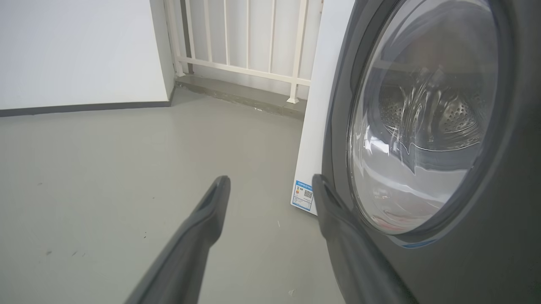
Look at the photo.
In this picture, how far from the camera is the blue label at pixel 303,194? [inches]
Approximately 28.0 in

In this picture, how far from the camera is pixel 84,292? [inches]
Approximately 19.4 in

In this picture, how far from the camera is pixel 271,194? [inches]
Approximately 33.0 in

In this picture, how far from the camera is pixel 223,105? [inches]
Approximately 63.5 in

In this picture, how far from the camera is pixel 179,124? [inches]
Approximately 52.7 in

In this picture, how far from the camera is pixel 120,259? [inches]
Approximately 22.6 in

For this image, determine the depth of pixel 262,138. [inches]
Approximately 49.2 in

How far do you reckon pixel 84,292 is from the blue label at pixel 303,194? [inches]
Approximately 25.6 in

